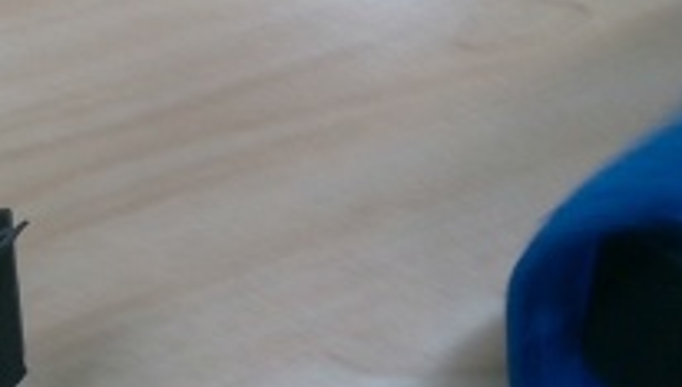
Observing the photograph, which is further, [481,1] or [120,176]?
[481,1]

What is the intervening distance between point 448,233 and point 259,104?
0.143 feet

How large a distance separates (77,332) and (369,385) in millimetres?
47

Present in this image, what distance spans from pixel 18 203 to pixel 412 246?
7.0 centimetres

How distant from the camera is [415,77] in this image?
148 millimetres

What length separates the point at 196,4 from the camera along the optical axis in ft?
0.503

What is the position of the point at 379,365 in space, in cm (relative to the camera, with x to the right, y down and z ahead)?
(0.6, 2.7, 11.4)

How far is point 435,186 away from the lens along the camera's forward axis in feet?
0.440

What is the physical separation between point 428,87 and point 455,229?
1.28 inches

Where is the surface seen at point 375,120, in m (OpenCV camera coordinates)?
(0.006, -0.014, 0.141)

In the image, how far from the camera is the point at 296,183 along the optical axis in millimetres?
131

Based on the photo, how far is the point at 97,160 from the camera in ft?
0.421

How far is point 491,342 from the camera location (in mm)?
118

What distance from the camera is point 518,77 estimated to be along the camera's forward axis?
0.151m

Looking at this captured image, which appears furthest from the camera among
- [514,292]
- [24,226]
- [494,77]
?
[494,77]

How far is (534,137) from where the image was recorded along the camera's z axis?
0.470 ft

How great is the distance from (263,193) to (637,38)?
3.45 inches

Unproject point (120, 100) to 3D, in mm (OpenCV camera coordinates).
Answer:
(-43, -18, 137)

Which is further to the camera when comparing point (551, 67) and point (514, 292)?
point (551, 67)

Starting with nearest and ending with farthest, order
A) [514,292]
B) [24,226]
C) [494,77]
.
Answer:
1. [514,292]
2. [24,226]
3. [494,77]

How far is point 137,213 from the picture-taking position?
0.404 feet

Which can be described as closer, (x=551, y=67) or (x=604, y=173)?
(x=604, y=173)

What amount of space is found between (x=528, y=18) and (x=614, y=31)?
18 mm
